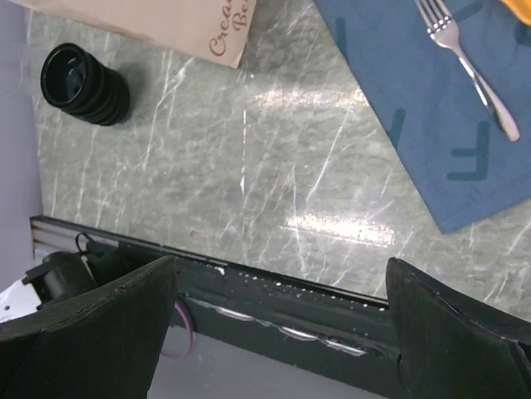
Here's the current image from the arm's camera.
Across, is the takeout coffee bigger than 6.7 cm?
yep
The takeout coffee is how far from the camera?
49.2 cm
